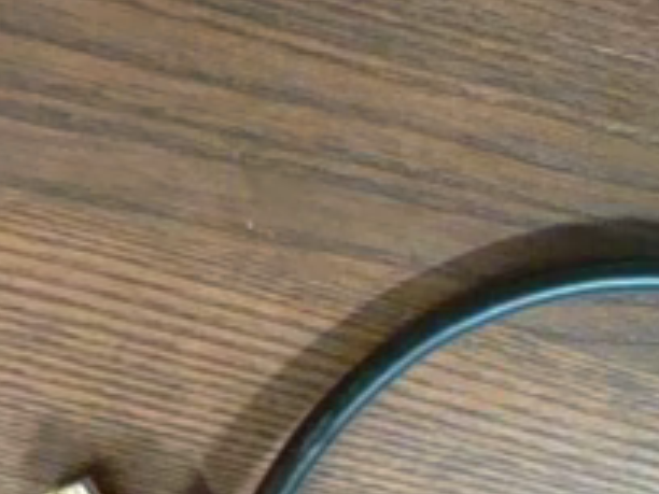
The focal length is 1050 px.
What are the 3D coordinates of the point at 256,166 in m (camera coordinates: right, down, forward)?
(-0.011, -0.012, 0.164)

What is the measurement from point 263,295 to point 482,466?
46mm

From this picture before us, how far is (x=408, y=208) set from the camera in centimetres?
16.7

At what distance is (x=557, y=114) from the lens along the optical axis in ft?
0.551

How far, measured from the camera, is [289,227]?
16.6 cm

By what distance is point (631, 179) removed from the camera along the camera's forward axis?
17.0cm

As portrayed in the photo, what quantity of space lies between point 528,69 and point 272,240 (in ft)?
0.158

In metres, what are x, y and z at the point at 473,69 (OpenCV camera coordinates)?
(0.023, -0.027, 0.166)

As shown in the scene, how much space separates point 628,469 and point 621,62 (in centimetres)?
6.8

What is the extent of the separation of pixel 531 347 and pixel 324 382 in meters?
0.035

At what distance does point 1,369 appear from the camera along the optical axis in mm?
164

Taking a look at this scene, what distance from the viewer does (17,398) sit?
0.164m

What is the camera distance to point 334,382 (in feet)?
0.551

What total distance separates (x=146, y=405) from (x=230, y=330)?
1.8 cm

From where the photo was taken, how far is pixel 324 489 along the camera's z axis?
170 millimetres

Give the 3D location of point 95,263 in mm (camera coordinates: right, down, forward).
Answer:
(-35, 3, 163)

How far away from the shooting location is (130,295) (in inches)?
6.47
